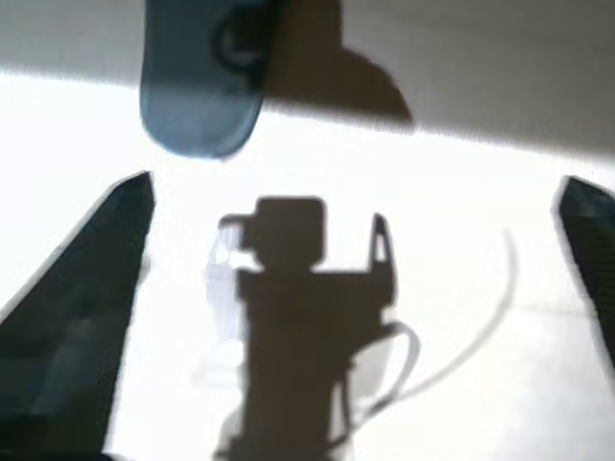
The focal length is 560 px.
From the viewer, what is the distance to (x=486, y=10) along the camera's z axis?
1.249 feet

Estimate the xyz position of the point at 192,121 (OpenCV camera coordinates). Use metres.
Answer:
(-0.075, -0.071, 0.359)

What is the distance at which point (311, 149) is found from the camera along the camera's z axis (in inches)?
15.47

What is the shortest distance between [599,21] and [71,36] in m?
0.371

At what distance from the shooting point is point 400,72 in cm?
38.6

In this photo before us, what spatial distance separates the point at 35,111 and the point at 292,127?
0.175m

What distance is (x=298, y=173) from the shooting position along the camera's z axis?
396mm

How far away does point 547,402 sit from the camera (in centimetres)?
44.9

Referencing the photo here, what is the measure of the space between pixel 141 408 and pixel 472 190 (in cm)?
29.9

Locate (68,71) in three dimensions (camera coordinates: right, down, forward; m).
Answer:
(-0.162, -0.108, 0.370)

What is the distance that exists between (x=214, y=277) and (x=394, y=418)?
0.183 metres

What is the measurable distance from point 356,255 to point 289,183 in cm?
7.4

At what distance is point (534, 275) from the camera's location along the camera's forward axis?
42.5cm

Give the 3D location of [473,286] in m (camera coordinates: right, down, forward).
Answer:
(0.126, 0.043, 0.424)

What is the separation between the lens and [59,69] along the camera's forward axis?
0.370m

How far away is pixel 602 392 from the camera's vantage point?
45.1cm

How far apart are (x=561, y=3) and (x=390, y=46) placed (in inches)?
5.02

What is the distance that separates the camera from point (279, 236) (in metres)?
0.405
